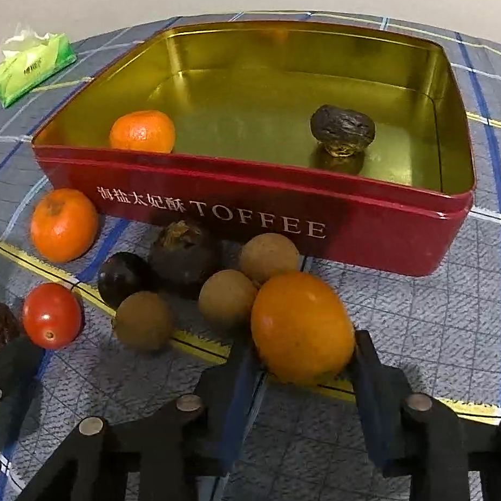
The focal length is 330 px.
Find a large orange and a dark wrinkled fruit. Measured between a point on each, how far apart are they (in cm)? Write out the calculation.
Large orange: at (302, 328), depth: about 10.1 cm
Dark wrinkled fruit: at (344, 131), depth: about 16.8 cm
Gap across the image: about 9.1 cm
Depth gap = 16.8 - 10.1 = 6.7 cm
Total distance = sqrt(gap across the image^2 + depth gap^2) = sqrt(9.1^2 + 6.7^2) = 11.3 cm
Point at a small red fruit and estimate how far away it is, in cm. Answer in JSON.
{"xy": [50, 311], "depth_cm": 11.2}
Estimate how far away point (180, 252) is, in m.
0.132
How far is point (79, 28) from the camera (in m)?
0.532
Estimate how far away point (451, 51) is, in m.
0.311
